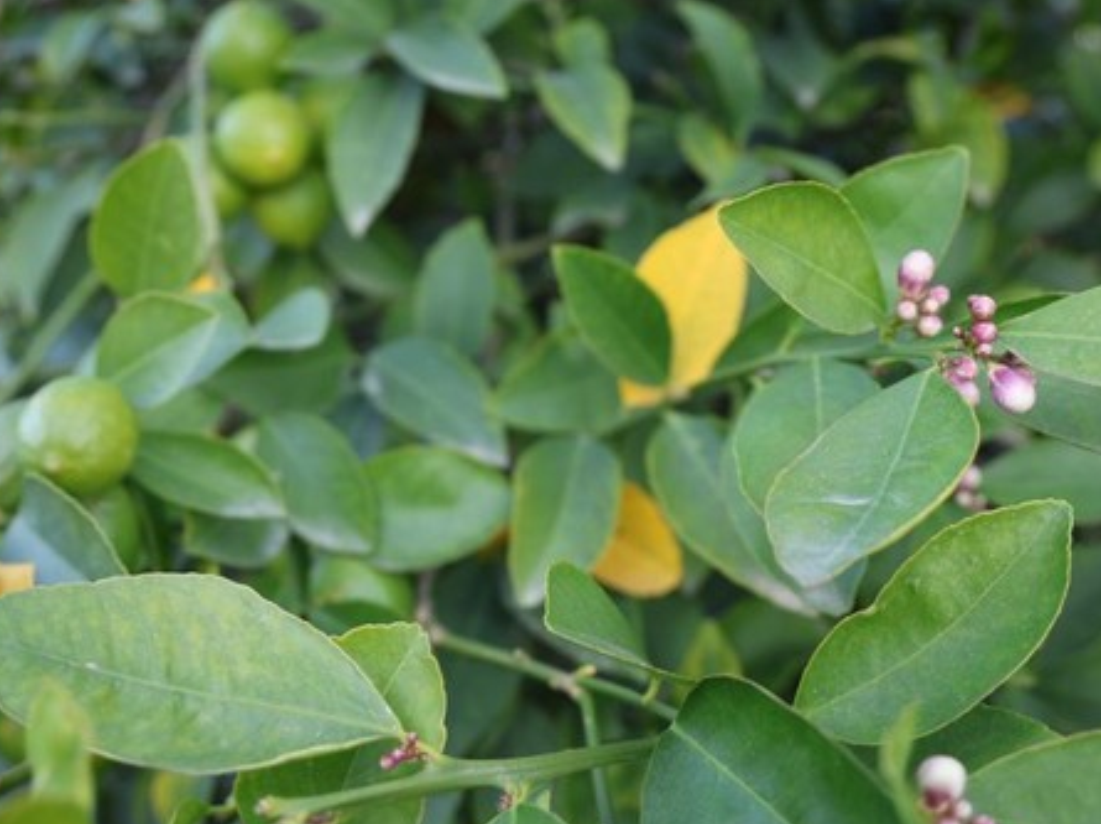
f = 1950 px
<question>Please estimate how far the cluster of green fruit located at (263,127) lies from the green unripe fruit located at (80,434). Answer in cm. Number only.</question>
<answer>24</answer>
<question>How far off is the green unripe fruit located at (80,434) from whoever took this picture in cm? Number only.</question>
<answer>59</answer>
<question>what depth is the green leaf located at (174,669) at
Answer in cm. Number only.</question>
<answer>48</answer>
